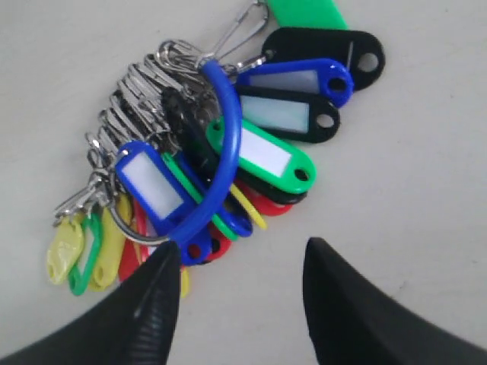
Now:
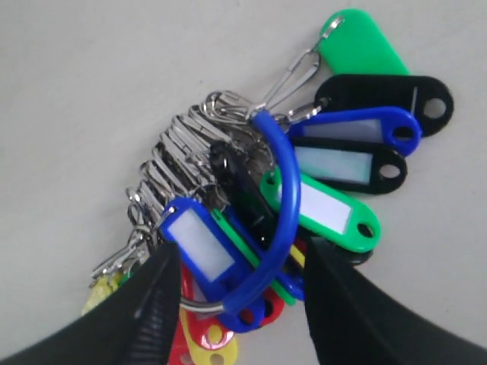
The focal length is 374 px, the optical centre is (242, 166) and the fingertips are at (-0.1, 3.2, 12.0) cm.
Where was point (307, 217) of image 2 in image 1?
[248, 161]
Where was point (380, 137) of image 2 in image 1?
[316, 88]
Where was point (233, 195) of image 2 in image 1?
[184, 141]
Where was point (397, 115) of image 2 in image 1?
[331, 67]
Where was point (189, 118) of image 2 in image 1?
[145, 66]
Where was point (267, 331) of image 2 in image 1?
[215, 267]
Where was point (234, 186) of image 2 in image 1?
[184, 132]
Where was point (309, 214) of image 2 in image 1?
[250, 158]
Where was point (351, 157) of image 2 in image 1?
[290, 106]
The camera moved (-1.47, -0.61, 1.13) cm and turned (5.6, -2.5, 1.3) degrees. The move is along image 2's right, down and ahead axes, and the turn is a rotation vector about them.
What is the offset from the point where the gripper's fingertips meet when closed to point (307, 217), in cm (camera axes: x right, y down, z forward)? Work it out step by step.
Match in image 1: (248, 161)
Lens distortion: small
Without the rotation = (248, 161) rotated by (-5.6, 2.5, -1.3) degrees = (265, 197)
Disparity in x = 265 - 307 = -42 px
Pixels from centre = 265 - 242 = 23 px
Depth = (focal length · move right - pixels from centre · move ahead) / disparity = (374 · (-1.47) - 23 · 1.13) / (-42) = (-549.78 - 25.99) / (-42) = -575.77 / (-42) = 13.7 cm
Right of the camera = (x - centre x) · depth / focal length = (307 - 242) · 13.7 / 374 = 2.4 cm
Down from the camera = (y - centre y) · depth / focal length = (217 - 166) · 13.7 / 374 = 1.9 cm
From the fingertips = (right, down, depth) - fingertips = (2.4, 1.9, 13.7) - (-0.1, 3.2, 12.0) = (2.5, -1.3, 1.7) cm
Is that point where the fingertips would close? no
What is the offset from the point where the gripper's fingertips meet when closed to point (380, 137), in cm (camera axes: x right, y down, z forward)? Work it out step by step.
Match in image 1: (316, 88)
Lens distortion: small
Without the rotation = (316, 88) rotated by (-5.6, 2.5, -1.3) degrees = (330, 123)
Disparity in x = 330 - 380 = -50 px
Pixels from centre = 330 - 242 = 88 px
Depth = (focal length · move right - pixels from centre · move ahead) / disparity = (374 · (-1.47) - 88 · 1.13) / (-50) = (-549.78 - 99.44) / (-50) = -649.22 / (-50) = 13.0 cm
Right of the camera = (x - centre x) · depth / focal length = (380 - 242) · 13.0 / 374 = 4.8 cm
Down from the camera = (y - centre y) · depth / focal length = (137 - 166) · 13.0 / 374 = -1.0 cm
From the fingertips = (right, down, depth) - fingertips = (4.8, -1.0, 13.0) - (-0.1, 3.2, 12.0) = (4.9, -4.2, 1.0) cm
Is that point where the fingertips would close? no
